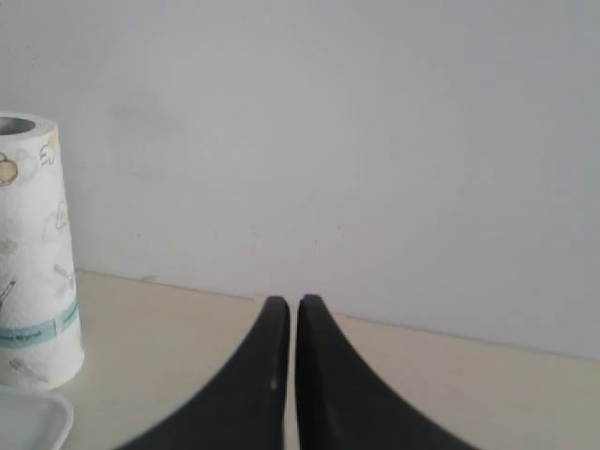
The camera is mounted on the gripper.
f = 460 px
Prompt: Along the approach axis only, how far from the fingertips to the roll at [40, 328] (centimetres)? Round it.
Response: 26 centimetres

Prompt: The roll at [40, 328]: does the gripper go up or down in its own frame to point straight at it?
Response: down

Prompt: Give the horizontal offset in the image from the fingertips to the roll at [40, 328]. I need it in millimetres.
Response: left by 229 millimetres

